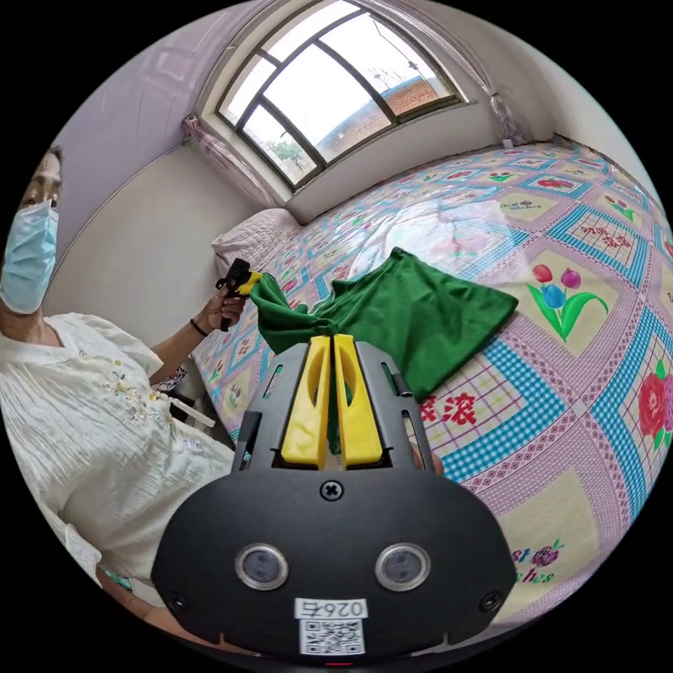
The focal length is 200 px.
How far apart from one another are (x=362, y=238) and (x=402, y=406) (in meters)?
0.844

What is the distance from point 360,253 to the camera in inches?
27.03

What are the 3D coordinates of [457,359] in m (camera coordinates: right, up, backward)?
(0.169, -0.027, -0.247)

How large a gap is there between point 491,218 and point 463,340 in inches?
16.14

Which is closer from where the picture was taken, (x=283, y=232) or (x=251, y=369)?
(x=251, y=369)

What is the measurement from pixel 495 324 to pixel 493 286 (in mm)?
96

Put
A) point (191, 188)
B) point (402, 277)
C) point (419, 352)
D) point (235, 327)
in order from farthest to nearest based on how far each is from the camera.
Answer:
point (191, 188), point (235, 327), point (402, 277), point (419, 352)

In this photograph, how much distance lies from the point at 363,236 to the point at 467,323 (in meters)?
0.670

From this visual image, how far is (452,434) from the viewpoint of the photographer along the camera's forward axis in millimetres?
201

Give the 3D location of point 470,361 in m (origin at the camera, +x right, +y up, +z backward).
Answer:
(0.187, -0.030, -0.240)

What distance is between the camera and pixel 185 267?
176.6 cm

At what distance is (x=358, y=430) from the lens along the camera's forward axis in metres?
0.067

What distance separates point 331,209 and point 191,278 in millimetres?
1764

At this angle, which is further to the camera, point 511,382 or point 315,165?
point 315,165

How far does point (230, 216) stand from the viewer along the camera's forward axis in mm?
1985

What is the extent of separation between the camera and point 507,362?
0.663 feet

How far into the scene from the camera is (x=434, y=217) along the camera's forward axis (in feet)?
1.751

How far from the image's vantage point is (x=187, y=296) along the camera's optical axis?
6.052 ft

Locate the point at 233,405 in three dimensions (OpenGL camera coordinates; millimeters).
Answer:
(-347, -218, -584)

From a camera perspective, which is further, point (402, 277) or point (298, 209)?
point (298, 209)

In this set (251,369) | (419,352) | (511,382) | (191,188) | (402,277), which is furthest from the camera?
(191,188)

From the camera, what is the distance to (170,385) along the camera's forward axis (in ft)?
6.050

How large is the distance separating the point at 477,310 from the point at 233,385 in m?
0.772
